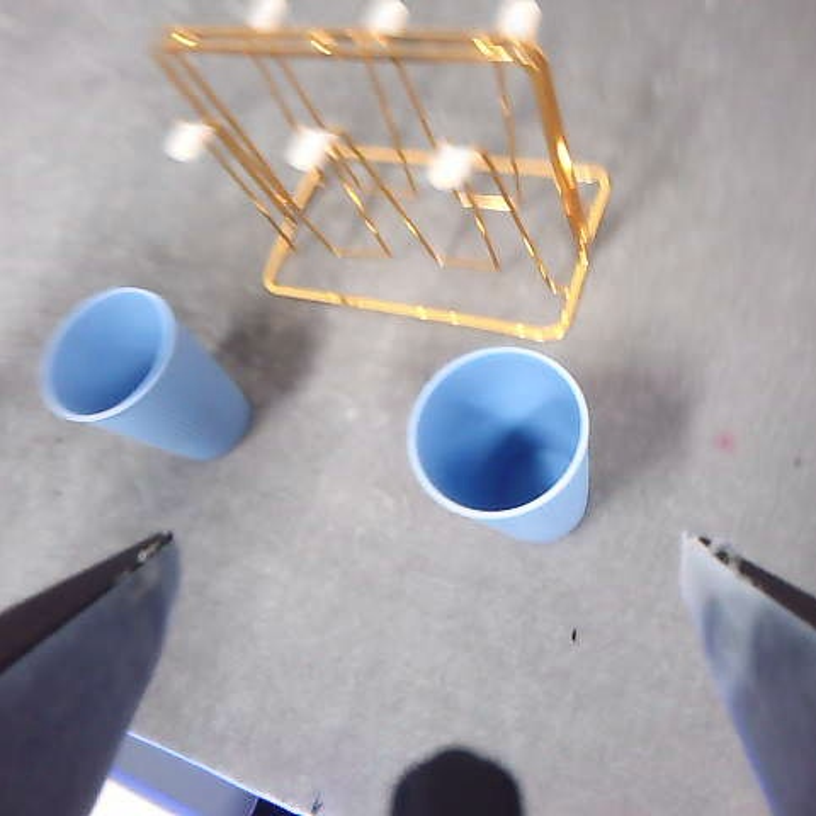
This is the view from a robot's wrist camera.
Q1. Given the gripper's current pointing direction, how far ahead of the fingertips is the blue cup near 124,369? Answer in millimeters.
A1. 351 millimeters

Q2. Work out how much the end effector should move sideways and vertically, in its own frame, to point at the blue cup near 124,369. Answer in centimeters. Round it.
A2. left 20 centimeters, down 8 centimeters

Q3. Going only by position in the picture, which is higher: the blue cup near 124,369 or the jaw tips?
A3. the blue cup near 124,369

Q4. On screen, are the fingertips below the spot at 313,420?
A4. yes

